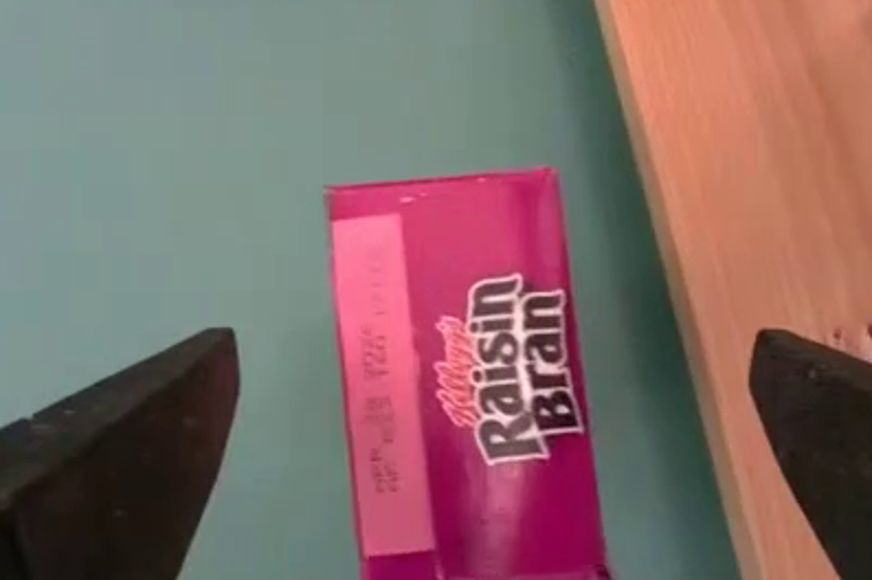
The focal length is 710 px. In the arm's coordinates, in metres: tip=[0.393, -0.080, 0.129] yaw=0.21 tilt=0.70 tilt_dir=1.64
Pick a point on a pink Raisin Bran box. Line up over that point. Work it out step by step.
Pink Raisin Bran box: at (479, 532)
Going straight down, the gripper lands at: (494, 365)
Error right in the picture ≈ -0.002 m
Error up in the picture ≈ -0.025 m
Picture right, in the arm's axes = (cos(yaw), sin(yaw)) = (cos(0.21), sin(0.21)) = (0.978, 0.208)
Picture up, in the arm's axes = (-sin(yaw), cos(yaw)) = (-0.208, 0.978)
Move = error right * picture right + error up * picture up = -0.002 * (0.978, 0.208) + (-0.025) * (-0.208, 0.978) = (0.003, -0.025) m
New position = tip + move = (0.393, -0.080) + (0.003, -0.025) = (0.396, -0.105) m
Distance to move = sqrt(0.003^2 + (-0.025)^2) = 0.025 m
Lined up before the move (within 0.02 m)? 0.025 >= 0.02, so no
